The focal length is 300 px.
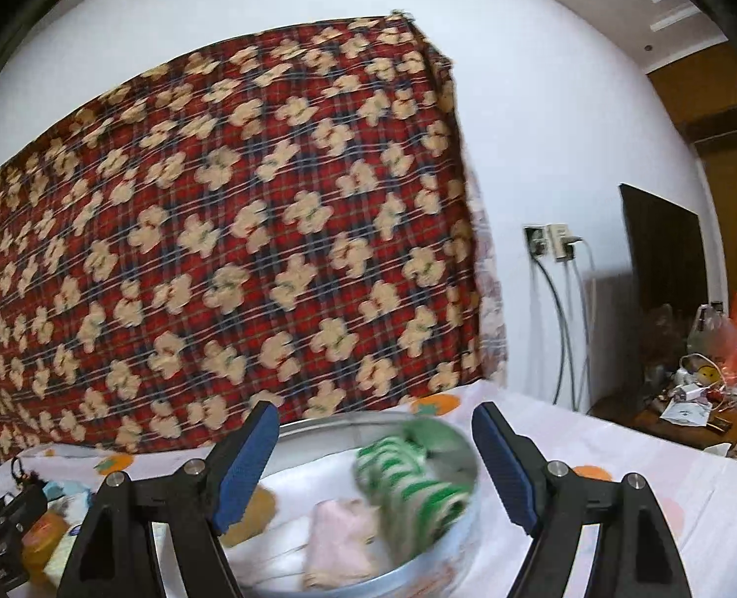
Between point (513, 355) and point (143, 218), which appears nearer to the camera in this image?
point (143, 218)

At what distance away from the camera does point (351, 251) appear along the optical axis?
19.37 inches

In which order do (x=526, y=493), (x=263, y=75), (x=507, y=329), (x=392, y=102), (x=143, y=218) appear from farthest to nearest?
(x=507, y=329)
(x=392, y=102)
(x=263, y=75)
(x=143, y=218)
(x=526, y=493)

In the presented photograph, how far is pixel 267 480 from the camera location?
30.8cm

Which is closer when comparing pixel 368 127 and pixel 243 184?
pixel 243 184

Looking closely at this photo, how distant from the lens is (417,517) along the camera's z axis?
5.62 inches

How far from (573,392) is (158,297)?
94.4 centimetres

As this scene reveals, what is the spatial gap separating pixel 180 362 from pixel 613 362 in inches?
42.25

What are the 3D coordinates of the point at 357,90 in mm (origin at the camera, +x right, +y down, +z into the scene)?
(-23, -404, 485)

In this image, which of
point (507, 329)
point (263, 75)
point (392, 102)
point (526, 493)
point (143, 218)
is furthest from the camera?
point (507, 329)

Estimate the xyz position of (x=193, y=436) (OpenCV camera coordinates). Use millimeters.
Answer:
(-307, 231, 422)

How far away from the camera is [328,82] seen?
48.2cm

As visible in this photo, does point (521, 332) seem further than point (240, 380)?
Yes

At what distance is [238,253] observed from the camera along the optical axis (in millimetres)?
427

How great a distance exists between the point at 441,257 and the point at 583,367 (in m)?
0.519

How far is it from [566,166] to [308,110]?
68.6 centimetres

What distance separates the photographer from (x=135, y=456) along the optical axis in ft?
1.233

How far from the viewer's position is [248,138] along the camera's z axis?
1.460 feet

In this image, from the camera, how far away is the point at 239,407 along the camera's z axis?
44.7cm

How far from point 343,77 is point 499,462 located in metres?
0.648

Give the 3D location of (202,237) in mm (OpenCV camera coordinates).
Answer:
(-263, -102, 423)

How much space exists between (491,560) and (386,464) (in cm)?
12.5

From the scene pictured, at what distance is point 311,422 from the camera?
351 millimetres
